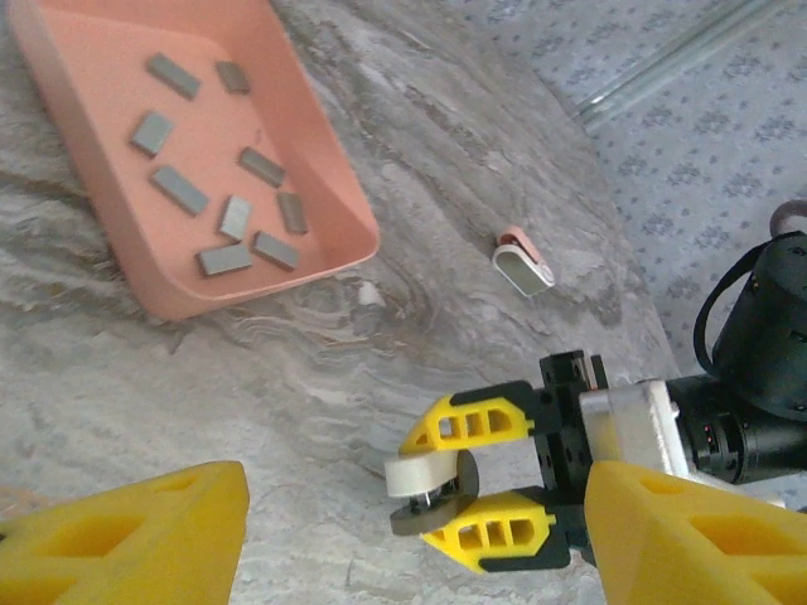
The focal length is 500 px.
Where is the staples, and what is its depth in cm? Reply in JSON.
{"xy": [178, 189], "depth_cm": 24.5}
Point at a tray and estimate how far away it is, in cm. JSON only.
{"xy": [341, 252], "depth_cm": 29.8}
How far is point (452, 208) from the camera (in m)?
0.44
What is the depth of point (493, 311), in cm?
42.4
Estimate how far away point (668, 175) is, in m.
0.81
